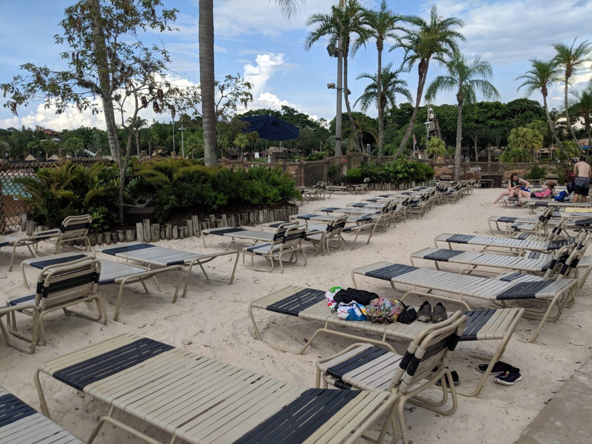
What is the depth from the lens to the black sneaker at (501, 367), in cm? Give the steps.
Opposite edges: (479, 371), (519, 368)
Physical size parallel to the image plane ≈ 30.5 cm
Apparent size = √((519 - 479)² + (371 - 368)²) = 40 px
Focal length ≈ 440 px
Depth = focal length × physical size / apparent size = 440 × 30.5 / 40 = 335.5 cm
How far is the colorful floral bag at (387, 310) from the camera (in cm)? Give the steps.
Opposite edges: (365, 307), (403, 310)
Physical size parallel to the image plane ≈ 31.5 cm
Apparent size = √((403 - 365)² + (310 - 307)²) = 38 px
Depth = focal length × physical size / apparent size = 440 × 31.5 / 38 = 364.7 cm
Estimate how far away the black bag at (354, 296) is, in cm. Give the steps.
Opposite edges: (335, 294), (378, 298)
Physical size parallel to the image plane ≈ 37.6 cm
Apparent size = √((378 - 335)² + (298 - 294)²) = 43 px
Depth = focal length × physical size / apparent size = 440 × 37.6 / 43 = 384.7 cm
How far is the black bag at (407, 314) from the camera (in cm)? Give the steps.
Opposite edges: (411, 305), (404, 323)
Physical size parallel to the image plane ≈ 15.9 cm
Apparent size = √((411 - 404)² + (323 - 305)²) = 19 px
Depth = focal length × physical size / apparent size = 440 × 15.9 / 19 = 368.2 cm
